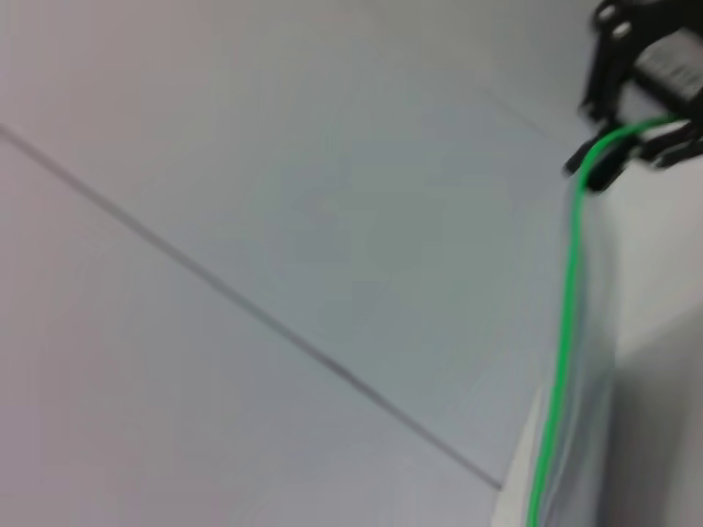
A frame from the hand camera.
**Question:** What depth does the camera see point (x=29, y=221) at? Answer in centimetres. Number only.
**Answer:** 44.2

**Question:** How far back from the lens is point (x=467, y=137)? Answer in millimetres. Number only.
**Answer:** 669

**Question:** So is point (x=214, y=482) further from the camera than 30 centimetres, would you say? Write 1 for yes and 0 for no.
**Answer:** 1

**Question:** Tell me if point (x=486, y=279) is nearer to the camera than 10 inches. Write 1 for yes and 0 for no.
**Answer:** 0

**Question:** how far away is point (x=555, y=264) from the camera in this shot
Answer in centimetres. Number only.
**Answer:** 65.0

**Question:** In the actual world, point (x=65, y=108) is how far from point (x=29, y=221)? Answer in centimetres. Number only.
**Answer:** 10.1

